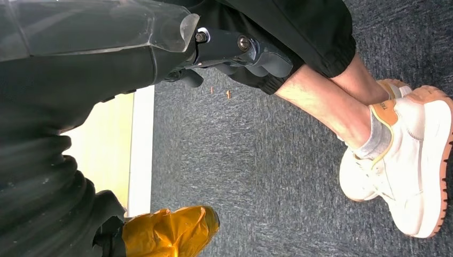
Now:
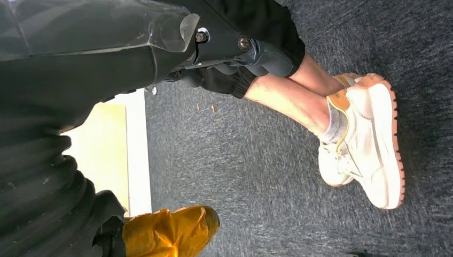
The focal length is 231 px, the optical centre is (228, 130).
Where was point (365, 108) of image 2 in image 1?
[415, 127]
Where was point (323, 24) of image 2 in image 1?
[370, 18]
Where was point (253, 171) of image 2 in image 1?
[264, 167]
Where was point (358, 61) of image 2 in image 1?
[405, 67]
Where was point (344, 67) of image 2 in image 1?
[386, 71]
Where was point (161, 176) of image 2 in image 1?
[164, 155]
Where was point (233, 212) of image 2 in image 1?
[236, 205]
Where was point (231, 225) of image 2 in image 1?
[232, 217]
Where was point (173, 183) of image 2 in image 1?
[176, 164]
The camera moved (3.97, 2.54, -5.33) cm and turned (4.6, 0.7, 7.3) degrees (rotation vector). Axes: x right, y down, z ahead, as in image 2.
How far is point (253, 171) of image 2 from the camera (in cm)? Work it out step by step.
Match in image 1: (264, 167)
Lens distortion: small
Without the rotation = (264, 167) rotated by (-4.6, -0.7, -7.3) degrees = (267, 181)
Shift in x = 267 - 253 = 14 px
Pixels from centre = 267 - 228 = 39 px
Depth = (focal length * move right - pixels from centre * move ahead) / shift = (231 * 3.97 - 39 * (-5.33)) / 14 = (917.07 - (-207.87)) / 14 = 1124.94 / 14 = 80.4 cm
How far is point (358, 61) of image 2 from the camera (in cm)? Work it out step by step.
Match in image 1: (405, 67)
Lens distortion: small
Without the rotation = (405, 67) rotated by (-4.6, -0.7, -7.3) degrees = (389, 66)
Shift in x = 389 - 358 = 31 px
Pixels from centre = 389 - 228 = 161 px
Depth = (focal length * move right - pixels from centre * move ahead) / shift = (231 * 3.97 - 161 * (-5.33)) / 31 = (917.07 - (-858.13)) / 31 = 1775.2 / 31 = 57.3 cm
